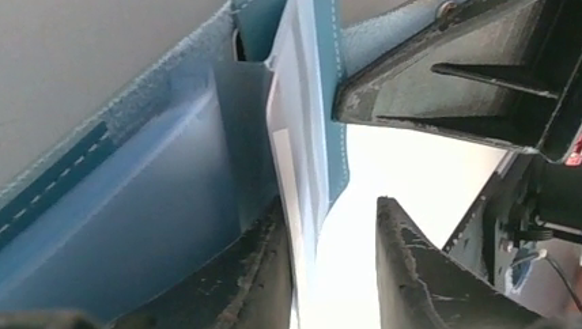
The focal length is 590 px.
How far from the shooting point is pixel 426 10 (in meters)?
0.193

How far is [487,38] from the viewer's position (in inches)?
7.58

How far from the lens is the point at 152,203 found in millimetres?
126

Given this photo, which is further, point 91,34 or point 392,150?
point 392,150

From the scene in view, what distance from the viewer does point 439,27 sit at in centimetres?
18.9

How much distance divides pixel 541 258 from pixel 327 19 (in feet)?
1.444

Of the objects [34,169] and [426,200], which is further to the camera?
[426,200]

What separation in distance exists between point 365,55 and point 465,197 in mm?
191

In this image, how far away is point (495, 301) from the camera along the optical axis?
0.080 metres

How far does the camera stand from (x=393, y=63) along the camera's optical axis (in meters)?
0.190

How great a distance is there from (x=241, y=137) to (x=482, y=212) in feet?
0.917

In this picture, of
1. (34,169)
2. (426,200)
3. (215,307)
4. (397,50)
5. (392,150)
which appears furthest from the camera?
(426,200)

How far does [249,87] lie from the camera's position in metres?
0.140

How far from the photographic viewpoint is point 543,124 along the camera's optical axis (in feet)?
0.686

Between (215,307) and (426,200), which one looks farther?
(426,200)

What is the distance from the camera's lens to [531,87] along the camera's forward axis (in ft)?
0.661

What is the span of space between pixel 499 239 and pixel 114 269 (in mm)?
328

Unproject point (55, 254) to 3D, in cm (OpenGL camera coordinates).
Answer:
(-4.2, -1.6, -11.0)

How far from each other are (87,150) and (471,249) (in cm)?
30.3

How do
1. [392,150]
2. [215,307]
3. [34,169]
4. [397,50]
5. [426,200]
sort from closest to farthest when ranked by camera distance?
[215,307] < [34,169] < [397,50] < [392,150] < [426,200]

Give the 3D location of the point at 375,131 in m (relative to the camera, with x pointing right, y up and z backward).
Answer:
(0.036, 0.014, -0.244)

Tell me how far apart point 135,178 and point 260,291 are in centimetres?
4.4

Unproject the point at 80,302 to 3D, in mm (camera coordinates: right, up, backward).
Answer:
(-40, -26, -116)
